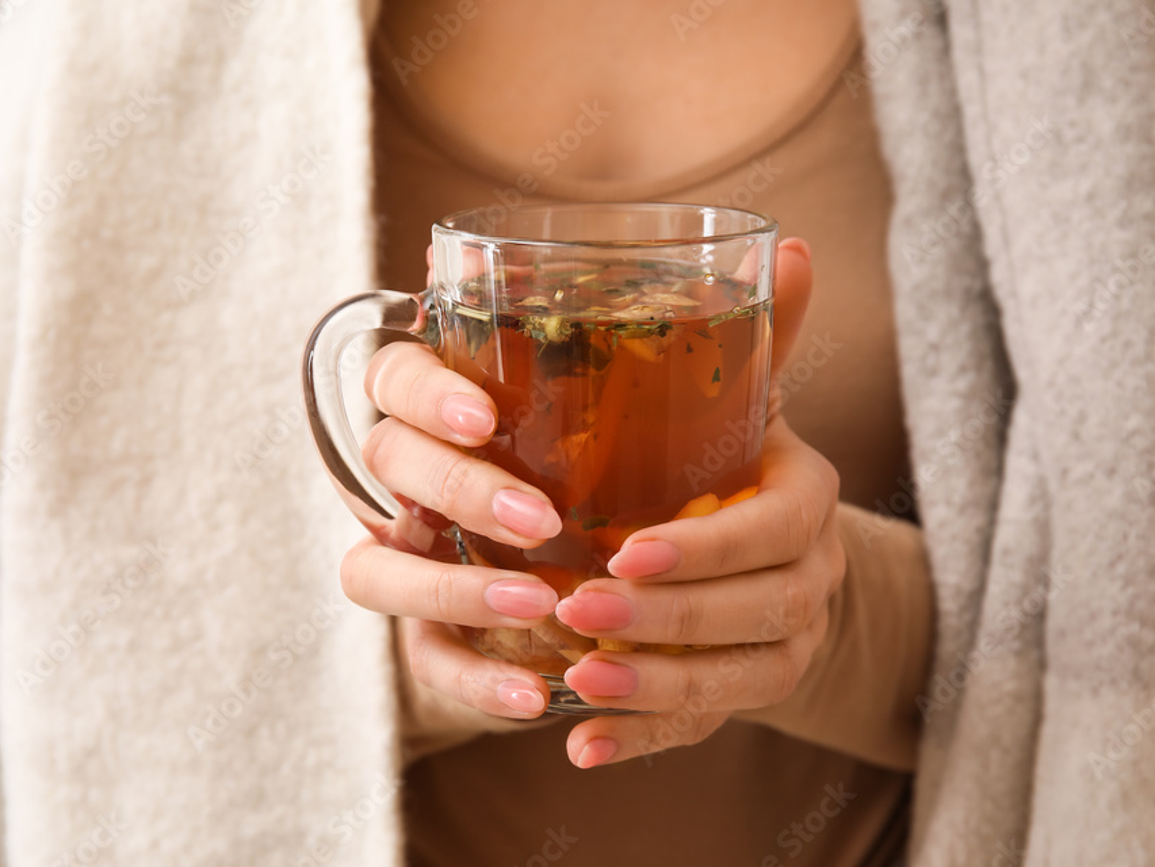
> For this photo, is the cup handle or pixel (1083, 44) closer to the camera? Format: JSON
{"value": "cup handle"}
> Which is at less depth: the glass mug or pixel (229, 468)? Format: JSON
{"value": "glass mug"}
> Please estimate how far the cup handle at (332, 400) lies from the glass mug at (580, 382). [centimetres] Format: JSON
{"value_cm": 7.0}
